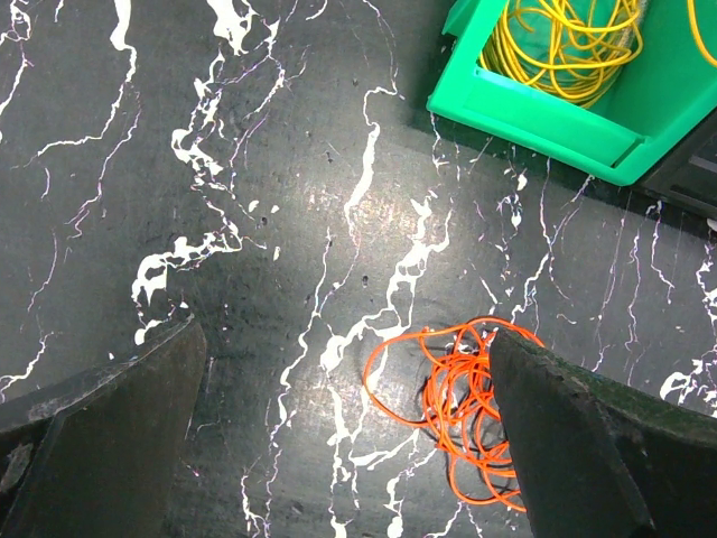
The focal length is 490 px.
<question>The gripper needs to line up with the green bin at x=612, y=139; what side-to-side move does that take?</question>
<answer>The TCP must translate sideways to align with the green bin at x=612, y=139, by 13.4 centimetres to the right.</answer>
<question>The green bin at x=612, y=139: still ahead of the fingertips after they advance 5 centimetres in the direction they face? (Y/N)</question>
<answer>Y</answer>
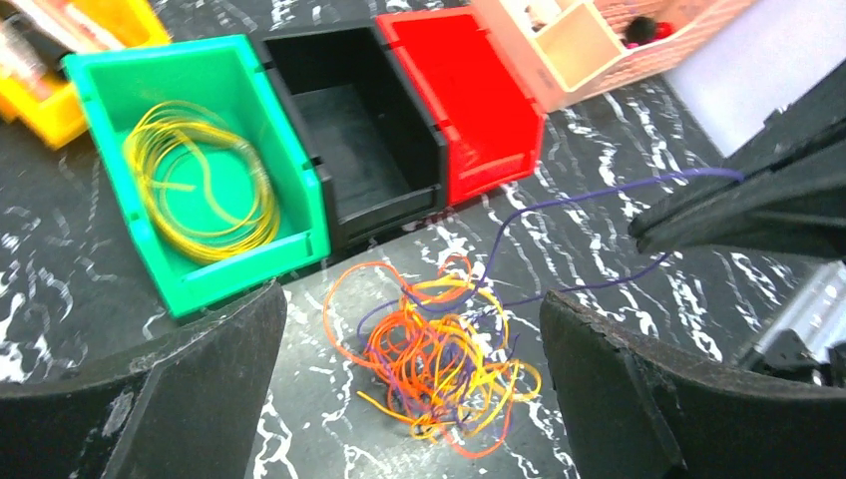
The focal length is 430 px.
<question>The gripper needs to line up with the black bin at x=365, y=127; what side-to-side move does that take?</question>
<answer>The TCP must translate sideways to align with the black bin at x=365, y=127, by 4.8 centimetres to the left.</answer>
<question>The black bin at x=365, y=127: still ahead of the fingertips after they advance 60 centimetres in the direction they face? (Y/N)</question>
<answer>N</answer>
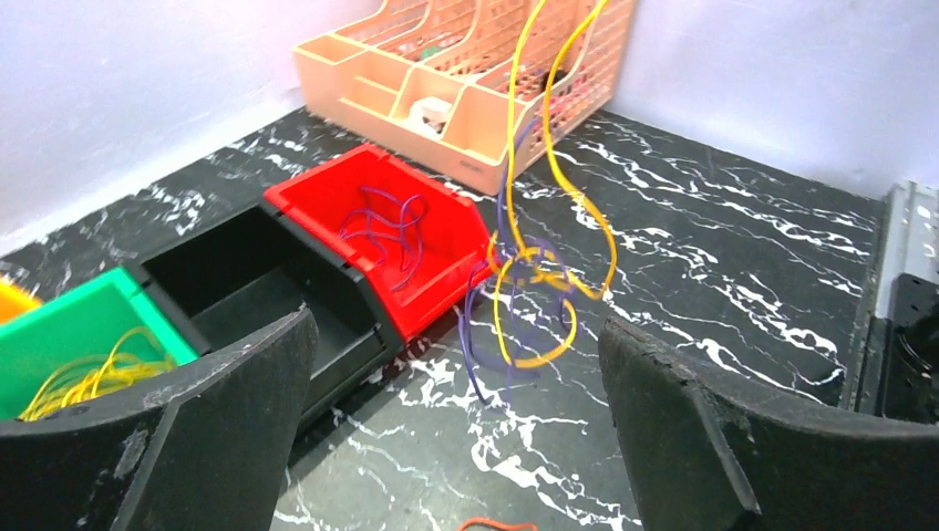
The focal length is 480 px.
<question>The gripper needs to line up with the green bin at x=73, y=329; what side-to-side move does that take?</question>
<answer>The TCP must translate sideways to align with the green bin at x=73, y=329, by 27.7 centimetres to the left.</answer>
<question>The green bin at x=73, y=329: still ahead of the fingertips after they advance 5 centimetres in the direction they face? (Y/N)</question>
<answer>Y</answer>
